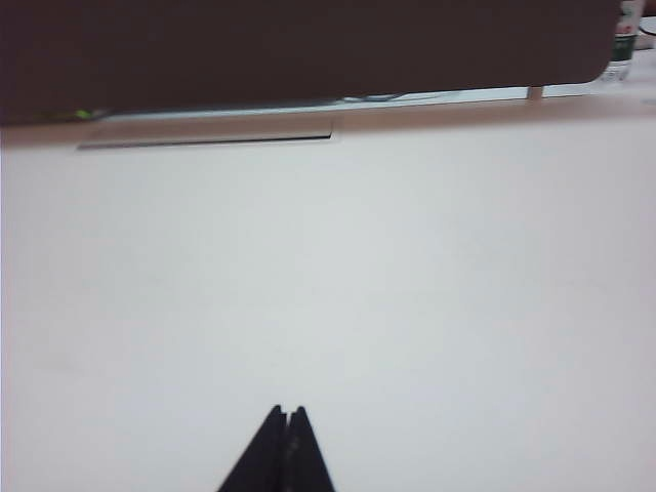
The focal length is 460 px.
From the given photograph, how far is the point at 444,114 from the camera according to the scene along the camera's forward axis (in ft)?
2.288

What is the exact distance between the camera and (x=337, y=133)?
658mm

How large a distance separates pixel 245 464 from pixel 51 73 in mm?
848

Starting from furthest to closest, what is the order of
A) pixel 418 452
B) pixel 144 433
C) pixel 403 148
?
pixel 403 148 → pixel 144 433 → pixel 418 452

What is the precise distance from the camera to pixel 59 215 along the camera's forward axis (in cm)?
49.9

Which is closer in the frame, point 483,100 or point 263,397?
point 263,397

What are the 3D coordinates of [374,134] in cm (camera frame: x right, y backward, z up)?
(5.6, -64.4, 15.2)

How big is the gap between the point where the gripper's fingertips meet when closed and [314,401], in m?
0.182

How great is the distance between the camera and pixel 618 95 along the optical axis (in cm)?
70.9

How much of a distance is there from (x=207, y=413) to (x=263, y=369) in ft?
0.138

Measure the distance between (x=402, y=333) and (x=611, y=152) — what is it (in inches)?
15.37

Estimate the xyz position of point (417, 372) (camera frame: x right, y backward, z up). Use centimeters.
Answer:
(5.1, -28.3, -7.8)

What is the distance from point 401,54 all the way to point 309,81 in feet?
0.474

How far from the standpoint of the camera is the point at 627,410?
0.251 metres

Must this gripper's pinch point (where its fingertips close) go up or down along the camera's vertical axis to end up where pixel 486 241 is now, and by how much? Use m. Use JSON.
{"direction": "up", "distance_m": 0.040}

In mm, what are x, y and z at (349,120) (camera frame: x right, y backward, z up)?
(23, -705, 188)

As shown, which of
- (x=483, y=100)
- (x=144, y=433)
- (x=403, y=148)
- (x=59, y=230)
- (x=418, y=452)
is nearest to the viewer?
(x=418, y=452)

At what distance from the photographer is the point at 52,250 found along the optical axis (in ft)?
1.430

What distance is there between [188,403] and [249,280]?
0.120 meters

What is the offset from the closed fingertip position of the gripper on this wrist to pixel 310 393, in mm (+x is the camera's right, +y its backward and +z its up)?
(-5, -179, -50)

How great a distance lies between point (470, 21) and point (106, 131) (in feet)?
1.885

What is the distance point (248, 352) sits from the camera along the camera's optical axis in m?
0.307

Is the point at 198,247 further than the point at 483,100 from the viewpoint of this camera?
No

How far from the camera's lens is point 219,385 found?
0.284m

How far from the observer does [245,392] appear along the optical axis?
0.279 meters

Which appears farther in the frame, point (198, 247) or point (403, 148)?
point (403, 148)

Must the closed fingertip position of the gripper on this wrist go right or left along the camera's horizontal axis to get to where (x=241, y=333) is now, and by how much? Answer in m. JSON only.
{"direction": "left", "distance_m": 0.055}
